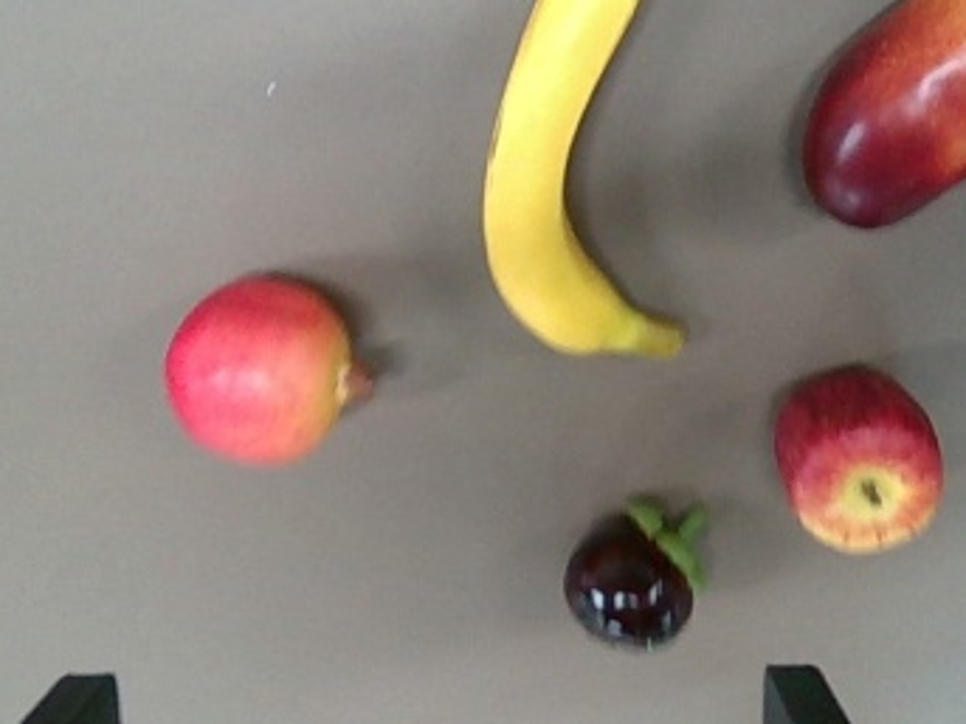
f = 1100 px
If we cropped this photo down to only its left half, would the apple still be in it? no
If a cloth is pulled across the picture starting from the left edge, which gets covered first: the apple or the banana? the banana
